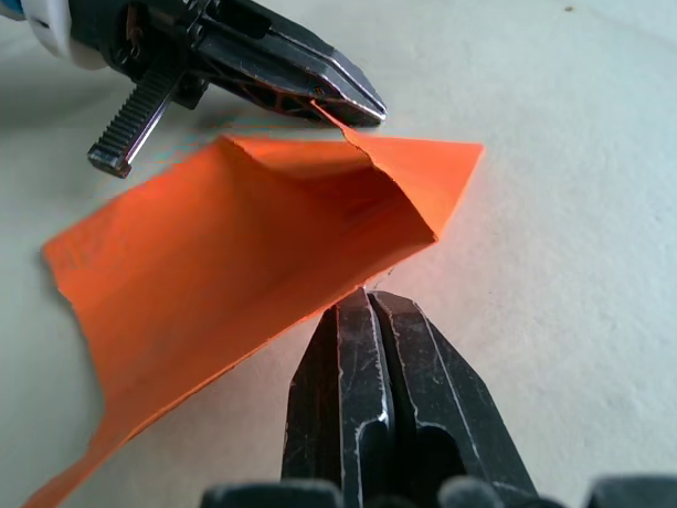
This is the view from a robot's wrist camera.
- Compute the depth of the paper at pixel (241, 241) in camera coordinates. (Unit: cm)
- 14.7 centimeters
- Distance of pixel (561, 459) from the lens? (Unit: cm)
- 10.7 centimeters
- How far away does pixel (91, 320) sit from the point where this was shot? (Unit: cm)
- 14.4 centimeters
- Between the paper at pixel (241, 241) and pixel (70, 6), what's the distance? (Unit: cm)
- 9.7 centimeters
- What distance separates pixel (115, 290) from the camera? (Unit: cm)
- 14.9 centimeters
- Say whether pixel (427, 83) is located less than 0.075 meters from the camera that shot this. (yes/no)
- no
